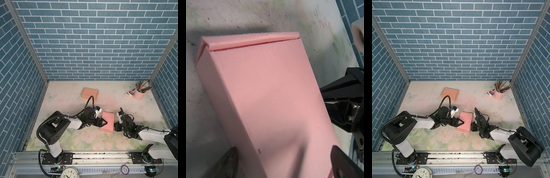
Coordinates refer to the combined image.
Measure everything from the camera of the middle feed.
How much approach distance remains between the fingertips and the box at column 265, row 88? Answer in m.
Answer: Approximately 0.018 m.
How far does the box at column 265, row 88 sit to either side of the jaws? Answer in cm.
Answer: Left by 1.3 cm.
